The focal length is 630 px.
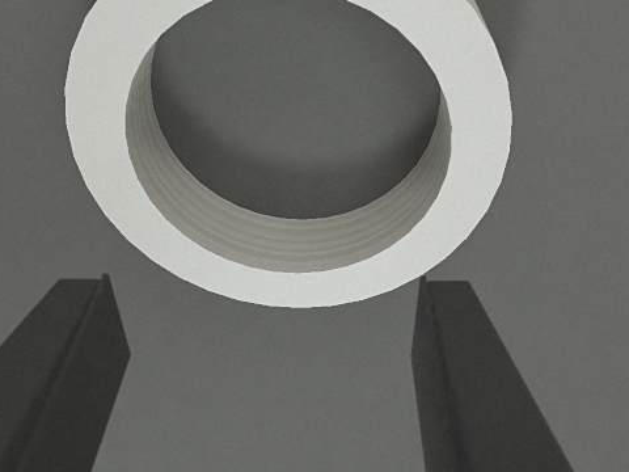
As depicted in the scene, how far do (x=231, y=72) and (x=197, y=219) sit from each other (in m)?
0.040

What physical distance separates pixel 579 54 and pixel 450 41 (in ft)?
0.149

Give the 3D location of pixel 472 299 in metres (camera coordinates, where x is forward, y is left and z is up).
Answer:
(0.087, -0.022, -0.009)

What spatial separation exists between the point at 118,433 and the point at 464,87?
0.683ft

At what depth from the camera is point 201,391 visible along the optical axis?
0.246 meters

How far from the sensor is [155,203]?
0.160m

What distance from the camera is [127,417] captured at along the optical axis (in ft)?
0.849

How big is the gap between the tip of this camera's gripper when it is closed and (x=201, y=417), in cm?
17.4

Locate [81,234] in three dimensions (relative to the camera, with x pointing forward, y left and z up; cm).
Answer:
(19.8, 7.2, 0.1)

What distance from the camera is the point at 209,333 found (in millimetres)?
225

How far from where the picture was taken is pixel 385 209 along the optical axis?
178 millimetres

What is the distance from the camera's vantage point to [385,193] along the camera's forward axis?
0.601ft

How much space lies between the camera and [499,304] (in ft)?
0.688

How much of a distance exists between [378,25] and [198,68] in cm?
4.7

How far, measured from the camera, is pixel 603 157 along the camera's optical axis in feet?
0.566

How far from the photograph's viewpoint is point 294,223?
0.620 feet

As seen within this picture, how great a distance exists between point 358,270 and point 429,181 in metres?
0.030

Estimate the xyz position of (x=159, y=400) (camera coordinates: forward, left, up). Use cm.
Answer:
(25.1, 6.1, -6.5)

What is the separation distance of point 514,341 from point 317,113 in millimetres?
112
